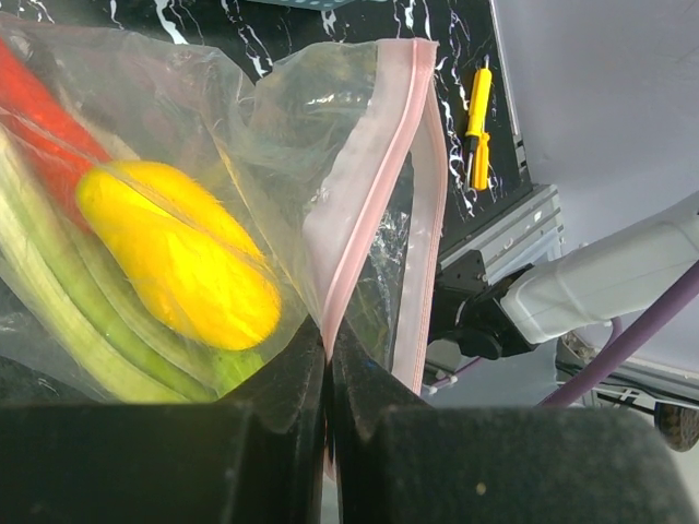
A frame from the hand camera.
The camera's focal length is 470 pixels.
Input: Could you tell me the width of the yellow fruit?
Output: A grasp on the yellow fruit requires a jaw opening of about 57 millimeters.
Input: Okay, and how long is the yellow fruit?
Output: Taking its longest dimension, the yellow fruit measures about 109 millimeters.
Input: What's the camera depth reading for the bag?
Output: Looking through the camera, the bag is about 228 millimeters away.
